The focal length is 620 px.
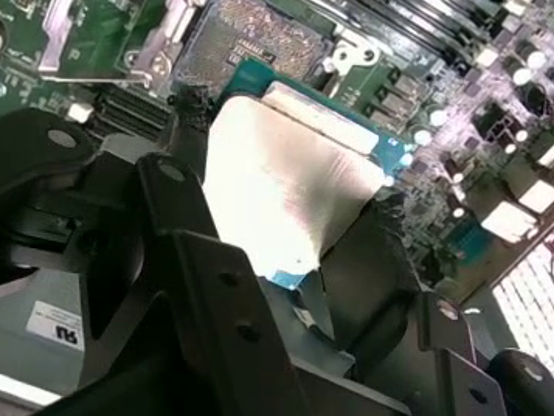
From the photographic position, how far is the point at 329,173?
147mm

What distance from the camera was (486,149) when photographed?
1.056ft

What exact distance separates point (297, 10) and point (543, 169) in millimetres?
144

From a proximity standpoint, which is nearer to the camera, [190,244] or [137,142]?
[190,244]

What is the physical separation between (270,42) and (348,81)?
43 millimetres

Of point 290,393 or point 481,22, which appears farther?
point 481,22

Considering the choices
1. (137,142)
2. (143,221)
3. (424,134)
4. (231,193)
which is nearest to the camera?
(143,221)

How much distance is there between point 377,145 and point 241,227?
3.9cm

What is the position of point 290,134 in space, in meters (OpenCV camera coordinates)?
(0.003, -0.017, 0.140)

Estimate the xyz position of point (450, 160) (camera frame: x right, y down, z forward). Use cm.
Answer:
(8.8, -2.4, 32.3)

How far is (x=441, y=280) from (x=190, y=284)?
27.7 centimetres

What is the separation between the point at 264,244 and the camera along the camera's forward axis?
0.518 feet

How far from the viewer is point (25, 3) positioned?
0.27m

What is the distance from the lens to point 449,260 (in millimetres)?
355

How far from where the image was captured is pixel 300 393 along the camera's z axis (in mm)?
72

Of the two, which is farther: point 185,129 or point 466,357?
point 185,129

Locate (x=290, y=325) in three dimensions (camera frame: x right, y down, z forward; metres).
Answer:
(0.007, 0.060, 0.318)

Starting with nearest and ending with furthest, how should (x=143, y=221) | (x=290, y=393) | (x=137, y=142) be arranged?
(x=290, y=393), (x=143, y=221), (x=137, y=142)

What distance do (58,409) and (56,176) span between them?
43 mm

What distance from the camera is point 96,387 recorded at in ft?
0.23

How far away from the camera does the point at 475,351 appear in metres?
0.12

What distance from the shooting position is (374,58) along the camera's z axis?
29.1 cm

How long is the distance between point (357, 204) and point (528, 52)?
18.1 centimetres
